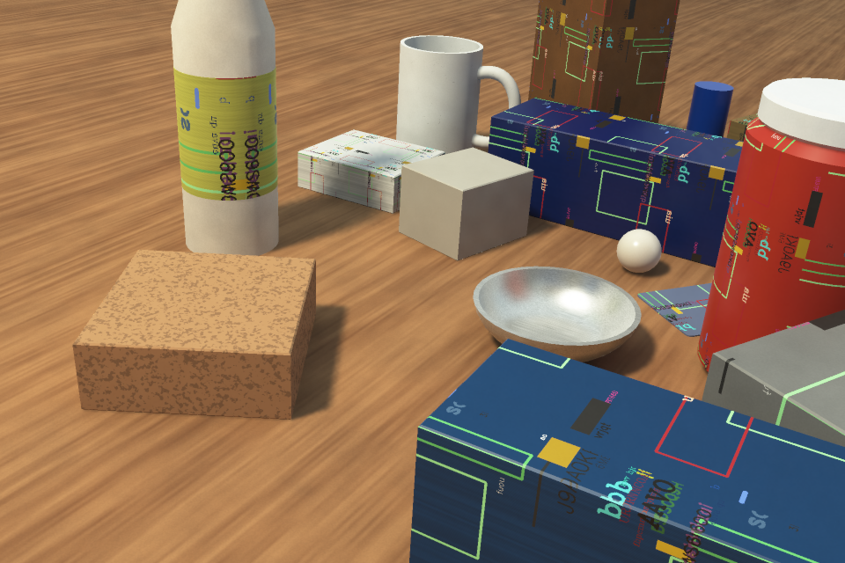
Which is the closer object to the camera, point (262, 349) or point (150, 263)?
point (262, 349)

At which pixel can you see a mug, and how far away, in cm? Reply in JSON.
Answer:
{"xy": [444, 92], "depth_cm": 69.8}

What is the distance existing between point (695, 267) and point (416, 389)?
0.243 m

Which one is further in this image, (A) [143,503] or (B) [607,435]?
(A) [143,503]

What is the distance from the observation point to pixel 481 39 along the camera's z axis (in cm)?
121.9

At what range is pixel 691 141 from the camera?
0.617 metres

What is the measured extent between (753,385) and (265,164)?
0.328 meters

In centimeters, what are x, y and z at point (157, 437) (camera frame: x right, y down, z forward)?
(-11.8, 7.0, 40.0)

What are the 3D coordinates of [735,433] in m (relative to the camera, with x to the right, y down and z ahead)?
(0.106, 0.051, 0.304)

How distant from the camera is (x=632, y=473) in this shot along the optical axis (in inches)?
11.08

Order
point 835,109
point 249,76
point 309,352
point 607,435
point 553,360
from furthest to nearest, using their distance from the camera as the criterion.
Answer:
1. point 249,76
2. point 309,352
3. point 835,109
4. point 553,360
5. point 607,435

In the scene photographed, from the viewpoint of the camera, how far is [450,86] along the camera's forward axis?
2.287ft

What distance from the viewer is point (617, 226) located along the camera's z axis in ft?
2.042

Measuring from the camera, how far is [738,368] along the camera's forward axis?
1.114 ft

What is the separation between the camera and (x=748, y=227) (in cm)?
42.3

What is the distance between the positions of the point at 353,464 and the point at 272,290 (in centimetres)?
10.8

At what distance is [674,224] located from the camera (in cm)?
59.9

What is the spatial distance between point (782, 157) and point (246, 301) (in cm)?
25.9
